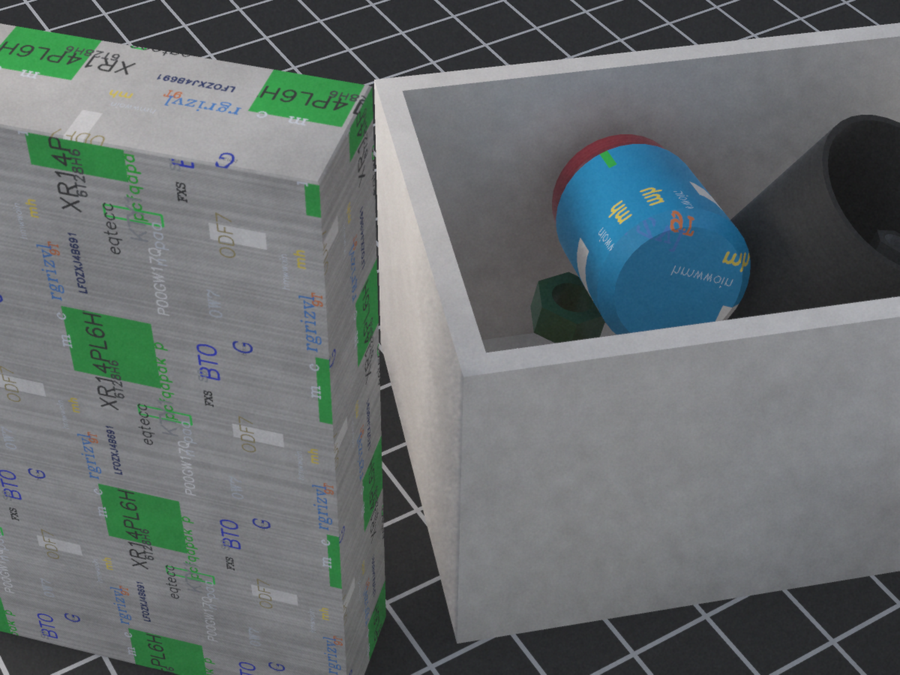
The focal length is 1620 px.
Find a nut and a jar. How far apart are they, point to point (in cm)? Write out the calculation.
Nut: at (565, 310), depth ≈ 75.8 cm
Jar: at (647, 237), depth ≈ 69.5 cm
Difference across the image ≈ 4.3 cm
Depth difference = 75.8 - 69.5 = 6.3 cm
Straight-line distance = sqrt(difference across the image^2 + depth difference^2) = sqrt(4.3^2 + 6.3^2) = 7.6 cm
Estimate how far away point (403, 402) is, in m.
0.808
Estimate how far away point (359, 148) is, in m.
0.538
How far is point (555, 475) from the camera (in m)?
0.663
